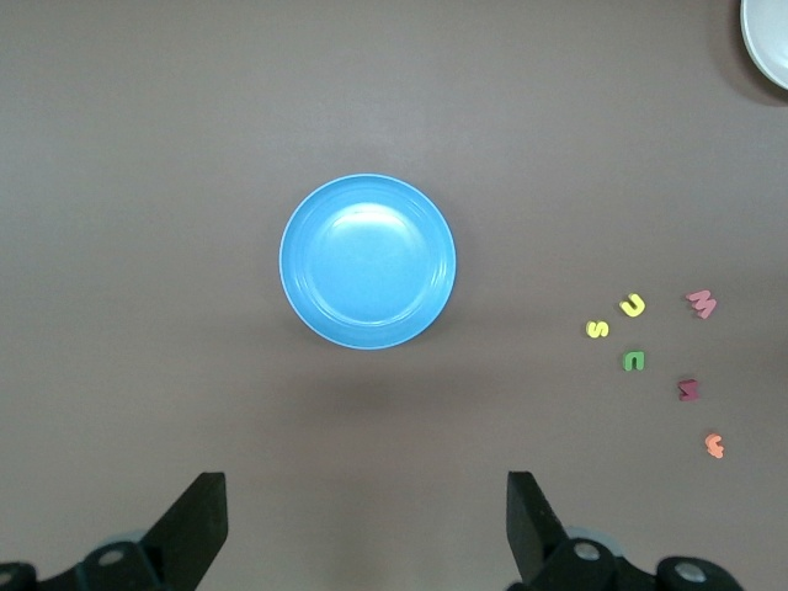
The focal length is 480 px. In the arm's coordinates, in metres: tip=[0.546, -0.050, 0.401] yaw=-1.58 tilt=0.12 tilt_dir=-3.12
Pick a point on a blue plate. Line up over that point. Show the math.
Blue plate: pixel (367, 259)
Spot straight below the gripper: (388, 284)
Offset right in the image ≈ -0.023 m
Offset up in the image ≈ 0.030 m
Image right, in the arm's axes = (cos(yaw), sin(yaw)) = (cos(-1.58), sin(-1.58)) = (-0.009, -1.000)
Image up, in the arm's axes = (-sin(yaw), cos(yaw)) = (1.000, -0.009)
Move = offset right × image right + offset up × image up = -0.023 × (-0.009, -1.000) + 0.030 × (1.000, -0.009) = (0.030, 0.023) m
Target = tip + move = (0.546, -0.050) + (0.030, 0.023) = (0.576, -0.027) m
Length of the move = √(0.030² + 0.023²) = 0.038 m
Lined up to begin with (within 0.02 m)? 0.038 ≥ 0.02, so no
